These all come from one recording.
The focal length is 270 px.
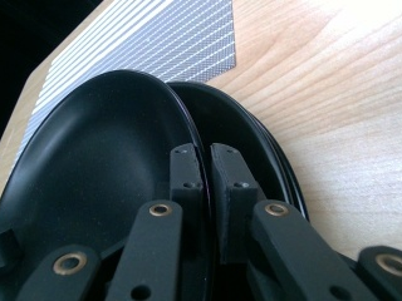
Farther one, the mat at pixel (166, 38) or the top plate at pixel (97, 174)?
mat
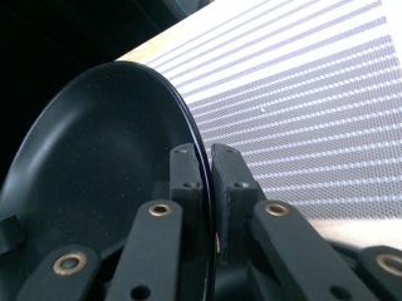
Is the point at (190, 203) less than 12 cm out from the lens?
Yes.
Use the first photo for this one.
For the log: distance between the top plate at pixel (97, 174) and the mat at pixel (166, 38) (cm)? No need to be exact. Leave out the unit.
17
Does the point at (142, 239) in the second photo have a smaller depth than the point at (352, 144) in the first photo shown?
Yes.
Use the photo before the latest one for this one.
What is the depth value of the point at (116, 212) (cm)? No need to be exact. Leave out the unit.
17
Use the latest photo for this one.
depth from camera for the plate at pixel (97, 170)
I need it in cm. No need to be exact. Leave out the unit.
19
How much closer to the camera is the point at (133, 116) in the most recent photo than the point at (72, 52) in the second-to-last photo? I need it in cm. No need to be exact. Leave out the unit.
34
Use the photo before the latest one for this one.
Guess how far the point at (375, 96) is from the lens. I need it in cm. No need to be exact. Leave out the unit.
13
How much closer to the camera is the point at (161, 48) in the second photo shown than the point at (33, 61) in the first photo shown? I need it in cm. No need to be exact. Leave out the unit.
88
